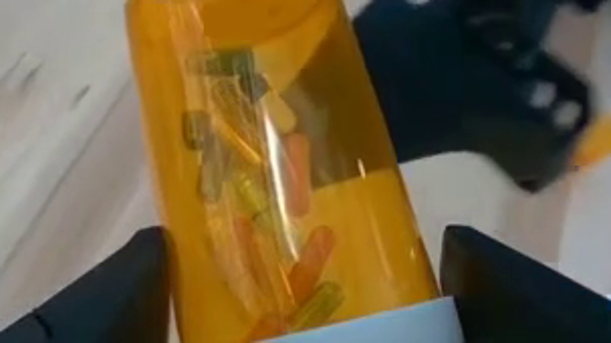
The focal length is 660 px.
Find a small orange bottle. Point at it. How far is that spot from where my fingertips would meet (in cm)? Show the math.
Where the fingertips would meet: pixel (303, 261), depth: about 11.0 cm
Small orange bottle: pixel (309, 309), depth: about 8.6 cm
Ahead = object depth - fingertip depth = 8.6 - 11.0 = -2.4 cm
Right of the fingertips: about -0.1 cm
Down from the fingertips: about 0.2 cm
Straight-line distance = sqrt(ahead^2 + right^2 + down^2) = sqrt((-2.4)^2 + (-0.1)^2 + 0.2^2) = 2.4 cm
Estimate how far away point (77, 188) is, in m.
0.313
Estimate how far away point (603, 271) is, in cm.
36.9
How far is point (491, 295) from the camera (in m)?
0.086
